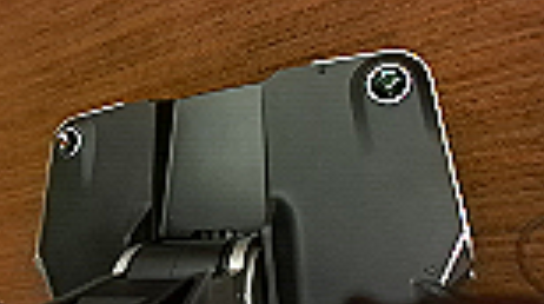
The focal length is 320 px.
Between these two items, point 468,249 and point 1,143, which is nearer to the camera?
point 468,249

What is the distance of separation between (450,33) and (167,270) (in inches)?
23.19

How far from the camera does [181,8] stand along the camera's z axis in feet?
2.615

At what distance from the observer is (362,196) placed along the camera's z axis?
1.331 feet

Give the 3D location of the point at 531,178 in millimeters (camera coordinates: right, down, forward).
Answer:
(436, 45, 541)

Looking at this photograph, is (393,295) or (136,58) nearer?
(393,295)

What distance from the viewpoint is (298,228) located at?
0.412 meters

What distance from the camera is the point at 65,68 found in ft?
2.884

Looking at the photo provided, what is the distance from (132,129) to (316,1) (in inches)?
18.47

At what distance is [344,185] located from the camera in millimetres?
412

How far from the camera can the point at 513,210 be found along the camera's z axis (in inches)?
22.02

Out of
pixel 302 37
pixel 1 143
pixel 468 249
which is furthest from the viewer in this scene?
pixel 1 143

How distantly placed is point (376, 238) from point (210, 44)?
0.593 m

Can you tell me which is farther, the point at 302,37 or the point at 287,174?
the point at 302,37

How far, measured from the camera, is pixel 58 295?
1.667ft

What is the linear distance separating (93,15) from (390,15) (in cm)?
78.5

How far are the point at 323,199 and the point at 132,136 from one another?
0.332m

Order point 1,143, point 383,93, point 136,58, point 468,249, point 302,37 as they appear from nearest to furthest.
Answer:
1. point 468,249
2. point 383,93
3. point 302,37
4. point 136,58
5. point 1,143

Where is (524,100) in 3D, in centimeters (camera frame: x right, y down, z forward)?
(44.3, -9.0, 56.4)

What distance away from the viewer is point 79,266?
1.657 ft

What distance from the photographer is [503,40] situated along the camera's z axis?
1.919 feet

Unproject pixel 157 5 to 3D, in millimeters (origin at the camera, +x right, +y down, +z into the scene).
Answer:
(-297, -381, 817)

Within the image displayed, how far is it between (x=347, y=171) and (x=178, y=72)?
0.524 m
